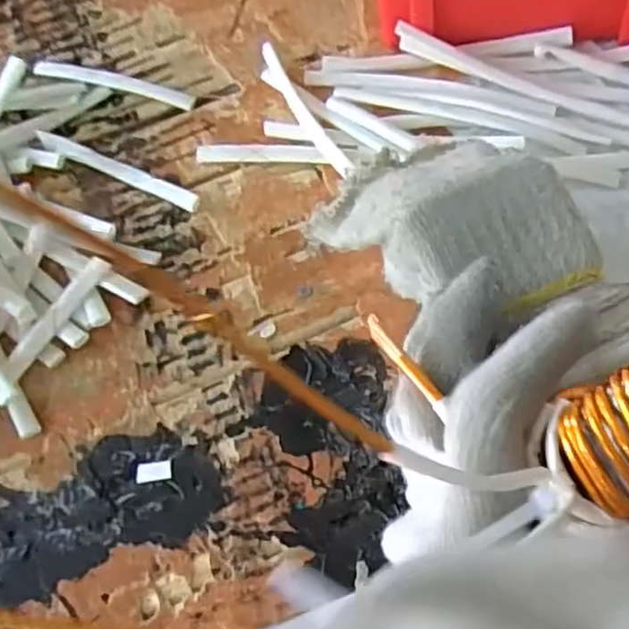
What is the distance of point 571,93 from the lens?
0.456 m

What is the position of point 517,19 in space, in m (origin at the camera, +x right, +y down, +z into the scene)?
(0.137, -0.186, 0.469)

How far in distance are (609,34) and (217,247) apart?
0.962 feet

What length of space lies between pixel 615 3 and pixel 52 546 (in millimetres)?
468

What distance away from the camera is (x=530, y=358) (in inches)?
8.25

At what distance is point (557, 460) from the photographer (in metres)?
0.198

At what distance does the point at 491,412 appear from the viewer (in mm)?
206

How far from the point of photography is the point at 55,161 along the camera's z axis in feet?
1.609

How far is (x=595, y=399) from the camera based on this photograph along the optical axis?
18.8 centimetres

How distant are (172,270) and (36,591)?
7.74 inches

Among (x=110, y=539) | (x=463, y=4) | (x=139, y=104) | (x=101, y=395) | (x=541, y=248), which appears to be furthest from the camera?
(x=139, y=104)

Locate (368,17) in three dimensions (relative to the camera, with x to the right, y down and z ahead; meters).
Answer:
(0.046, -0.198, 0.526)

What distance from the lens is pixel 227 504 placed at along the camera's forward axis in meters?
0.367

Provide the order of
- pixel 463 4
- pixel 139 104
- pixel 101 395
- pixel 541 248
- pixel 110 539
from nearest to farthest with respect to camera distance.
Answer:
1. pixel 541 248
2. pixel 110 539
3. pixel 101 395
4. pixel 463 4
5. pixel 139 104

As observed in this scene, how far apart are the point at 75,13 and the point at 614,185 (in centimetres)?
38.6

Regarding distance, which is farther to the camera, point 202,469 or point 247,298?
point 247,298

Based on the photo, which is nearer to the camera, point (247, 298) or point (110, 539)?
point (110, 539)

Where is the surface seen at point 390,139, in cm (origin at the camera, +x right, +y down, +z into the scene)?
(5.3, -10.4, 45.4)

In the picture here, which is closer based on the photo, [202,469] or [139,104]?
[202,469]

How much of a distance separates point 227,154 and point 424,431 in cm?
29.4

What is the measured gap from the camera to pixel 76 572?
0.366 m

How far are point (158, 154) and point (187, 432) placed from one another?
19.3cm

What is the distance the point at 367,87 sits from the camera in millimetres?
474
